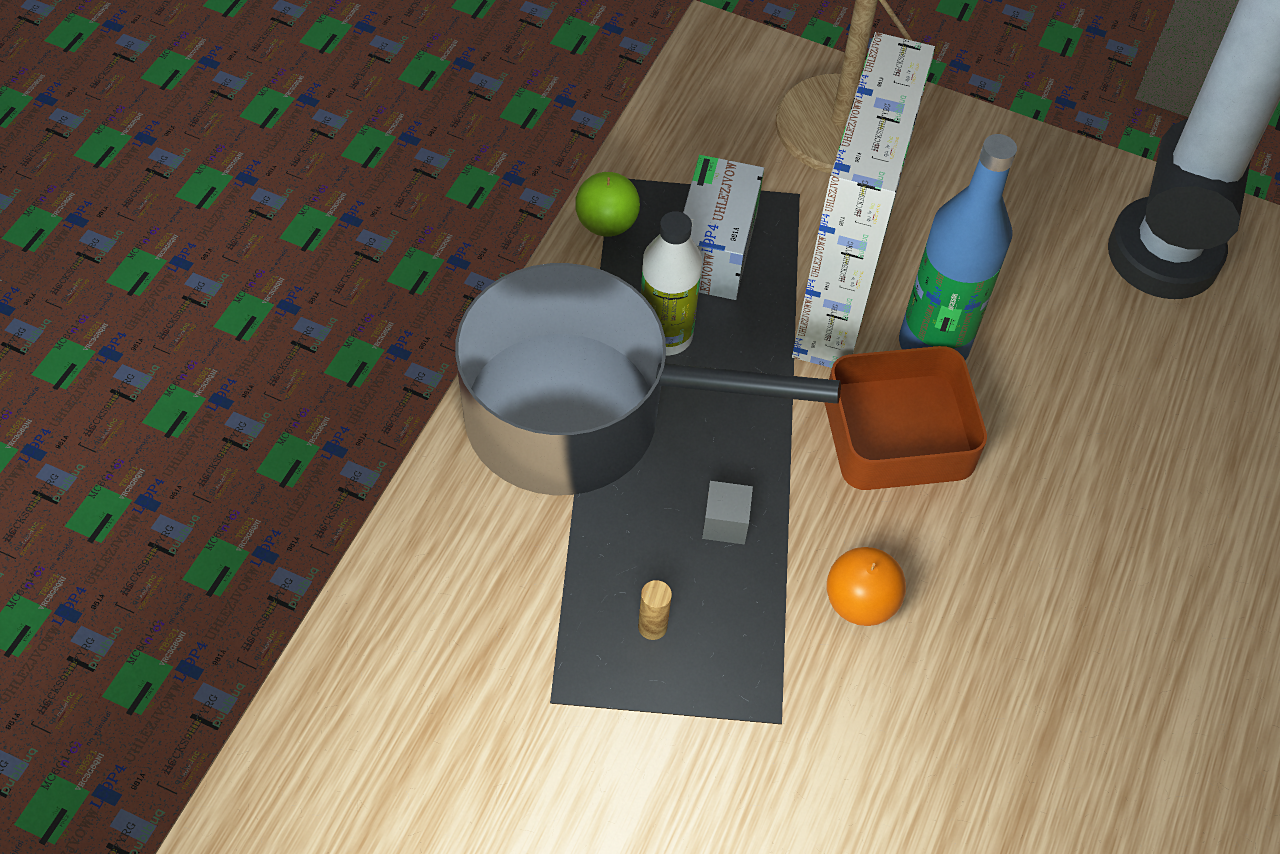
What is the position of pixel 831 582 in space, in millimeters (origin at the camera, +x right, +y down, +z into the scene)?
(177, 144, 1525)

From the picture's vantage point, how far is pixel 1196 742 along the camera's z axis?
4.939 feet

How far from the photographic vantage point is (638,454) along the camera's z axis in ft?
5.323

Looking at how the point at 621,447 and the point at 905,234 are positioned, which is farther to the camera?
the point at 905,234

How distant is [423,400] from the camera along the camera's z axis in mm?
2441

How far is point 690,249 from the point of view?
1.594 meters

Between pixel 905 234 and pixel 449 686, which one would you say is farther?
pixel 905 234

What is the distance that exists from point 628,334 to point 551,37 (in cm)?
132.7

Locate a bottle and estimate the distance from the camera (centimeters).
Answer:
[962, 257], 156.0 centimeters

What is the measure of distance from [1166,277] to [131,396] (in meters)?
1.470

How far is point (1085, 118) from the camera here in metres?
2.805

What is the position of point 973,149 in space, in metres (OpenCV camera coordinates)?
(0.380, -0.316, 1.883)

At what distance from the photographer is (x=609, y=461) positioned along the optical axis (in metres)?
1.582

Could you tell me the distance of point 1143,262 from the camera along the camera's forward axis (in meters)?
1.760

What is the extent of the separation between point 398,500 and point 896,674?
0.503 meters

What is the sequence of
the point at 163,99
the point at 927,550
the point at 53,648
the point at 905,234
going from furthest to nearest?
the point at 163,99 > the point at 53,648 > the point at 905,234 > the point at 927,550

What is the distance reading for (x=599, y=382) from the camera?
1681mm

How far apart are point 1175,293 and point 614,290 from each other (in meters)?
0.613
